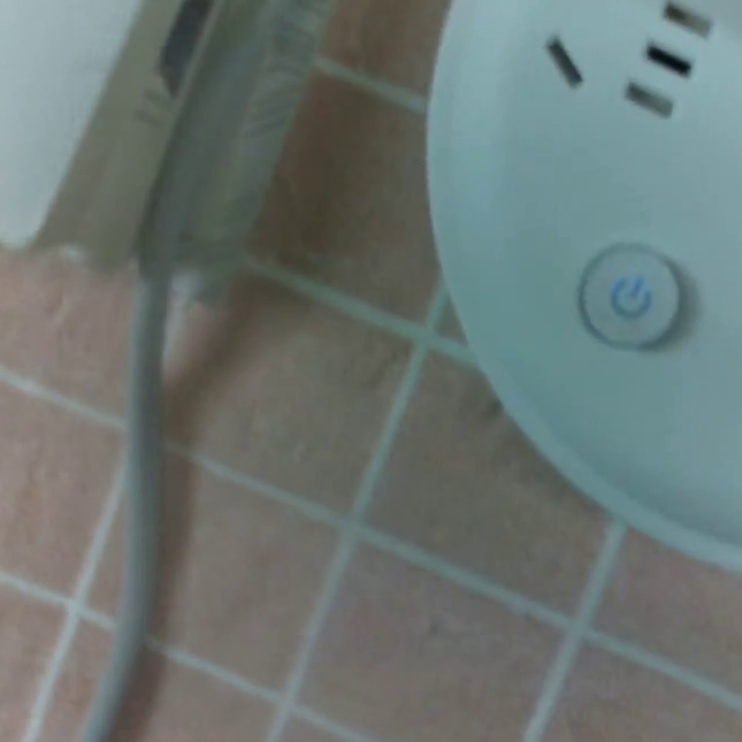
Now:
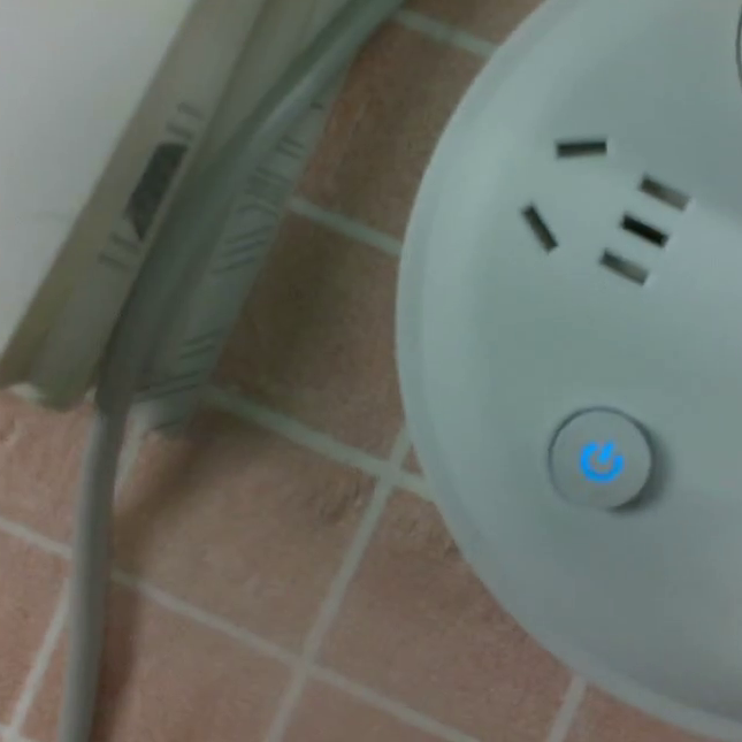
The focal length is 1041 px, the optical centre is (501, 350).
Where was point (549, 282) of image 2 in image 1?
[575, 118]
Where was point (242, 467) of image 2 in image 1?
[282, 335]
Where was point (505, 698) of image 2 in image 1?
[543, 549]
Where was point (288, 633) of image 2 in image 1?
[332, 493]
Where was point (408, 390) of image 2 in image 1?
[441, 238]
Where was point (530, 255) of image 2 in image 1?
[556, 91]
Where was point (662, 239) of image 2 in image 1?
[686, 68]
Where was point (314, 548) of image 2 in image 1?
[355, 410]
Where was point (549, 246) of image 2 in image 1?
[574, 81]
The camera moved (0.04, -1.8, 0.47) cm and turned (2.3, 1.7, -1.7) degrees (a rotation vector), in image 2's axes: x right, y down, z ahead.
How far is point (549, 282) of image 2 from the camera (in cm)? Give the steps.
In image 1: (575, 118)
Lens distortion: small
With the camera's turn undone = (575, 118) rotated by (-2.3, -1.7, 1.7) degrees = (550, 164)
Disparity in y = 164 − 282 = -118 px
Pixels from centre = 164 − 350 = -186 px
Depth = (focal length × move down − pixels from centre × move ahead) ÷ disparity = (1041 × (-1.8) − (-186) × 0.47) ÷ (-118) = (-1873.8 − (-87.42)) ÷ (-118) = -1786.38 ÷ (-118) = 15.1 cm
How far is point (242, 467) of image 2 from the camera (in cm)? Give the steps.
In image 1: (282, 335)
Lens distortion: small
With the camera's turn undone = (282, 335) rotated by (-2.3, -1.7, 1.7) degrees = (249, 370)
Disparity in y = 370 − 467 = -97 px
Pixels from centre = 370 − 350 = 20 px
Depth = (focal length × move down − pixels from centre × move ahead) ÷ disparity = (1041 × (-1.8) − 20 × 0.47) ÷ (-97) = (-1873.8 − 9.4) ÷ (-97) = -1883.2 ÷ (-97) = 19.4 cm
